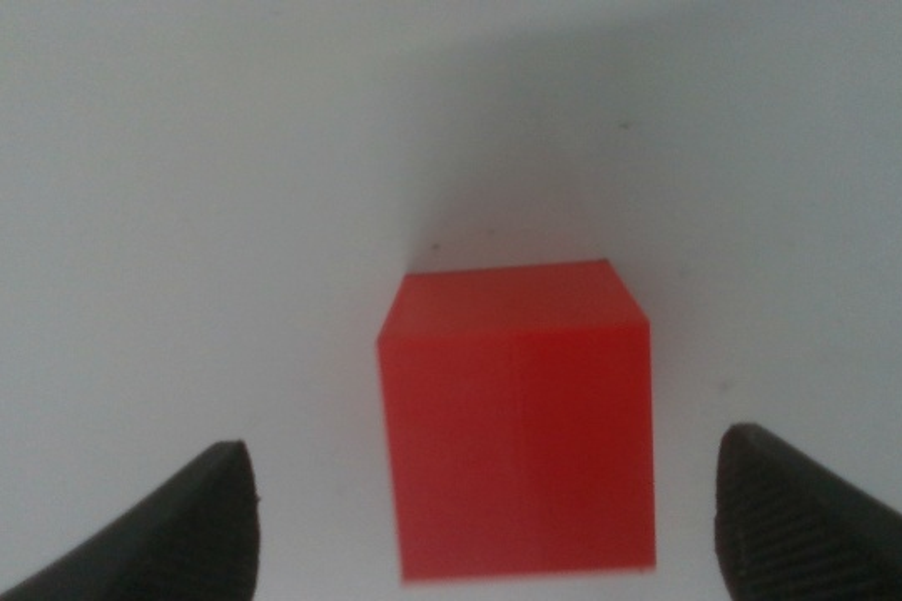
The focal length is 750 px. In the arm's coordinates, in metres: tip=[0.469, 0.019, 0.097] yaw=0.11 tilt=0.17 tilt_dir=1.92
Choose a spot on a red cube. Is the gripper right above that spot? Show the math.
Red cube: at (515, 423)
Going straight down, the gripper lands at: (499, 433)
Gap right in the picture ≈ 0.002 m
Gap up in the picture ≈ 0.002 m
Picture right, in the arm's axes = (cos(yaw), sin(yaw)) = (cos(0.11), sin(0.11)) = (0.994, 0.110)
Picture up, in the arm's axes = (-sin(yaw), cos(yaw)) = (-0.110, 0.994)
Move = gap right × picture right + gap up × picture up = 0.002 × (0.994, 0.110) + 0.002 × (-0.110, 0.994) = (0.002, 0.002) m
Goal = tip + move = (0.469, 0.019) + (0.002, 0.002) = (0.471, 0.021) m
Distance to move = √(0.002² + 0.002²) = 0.003 m
Lined up (within 0.02 m)? 0.003 < 0.02, so yes
